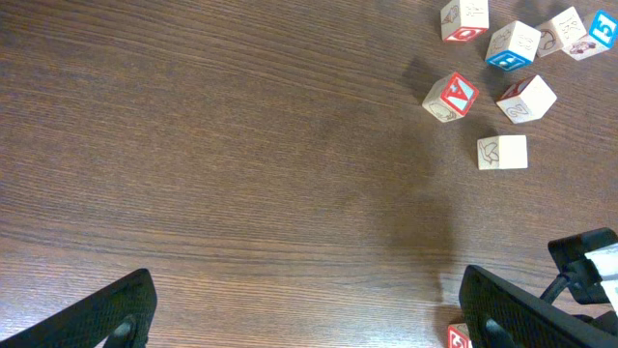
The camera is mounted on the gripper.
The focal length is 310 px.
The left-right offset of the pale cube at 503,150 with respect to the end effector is 17.7 centimeters to the right.
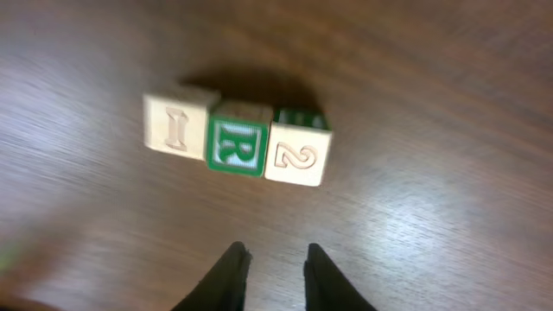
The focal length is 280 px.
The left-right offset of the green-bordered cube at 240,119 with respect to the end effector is 1.6 centimeters to the left.
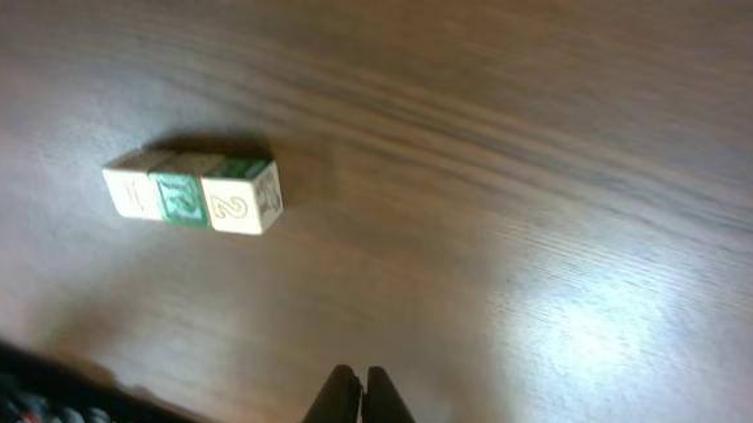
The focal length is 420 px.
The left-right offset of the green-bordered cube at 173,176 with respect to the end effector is 9.6 centimeters to the left.
